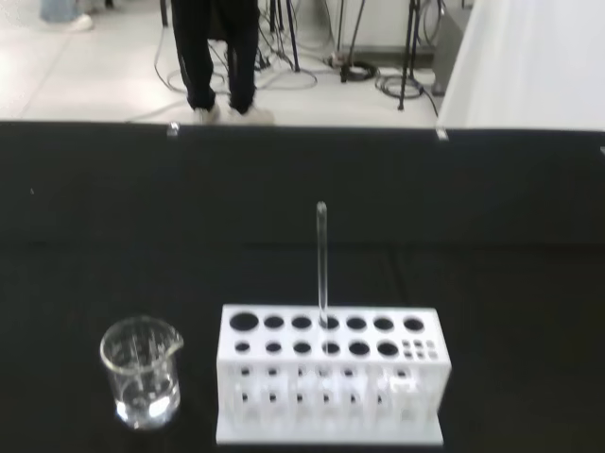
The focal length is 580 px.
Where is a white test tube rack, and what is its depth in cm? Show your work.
Position in the image: (331, 378)
Endpoints: (216, 374), (449, 375)
Size in the image = √((449 − 216)² + (375 − 374)²) = 233 px
Actual size ≈ 22.8 cm
Distance from the camera = focal length × actual size ÷ size in the image = 580 × 22.8 ÷ 233 = 56.8 cm
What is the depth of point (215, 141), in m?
1.030
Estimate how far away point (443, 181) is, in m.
0.963
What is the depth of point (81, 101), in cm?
259.4
